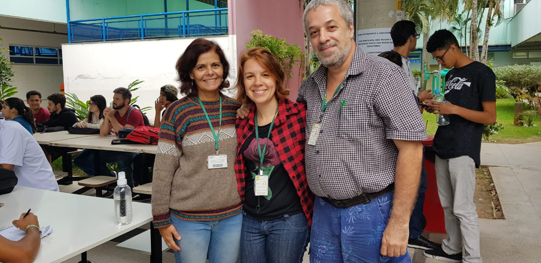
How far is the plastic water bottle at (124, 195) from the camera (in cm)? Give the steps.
Edge pixels: (122, 171), (123, 225)
True size ≈ 29.8 cm
Size in pixels = √((123 − 122)² + (225 − 171)²) = 54 px
Focal length ≈ 400 px
Depth = focal length × true size ÷ size in pixels = 400 × 29.8 ÷ 54 = 220.7 cm
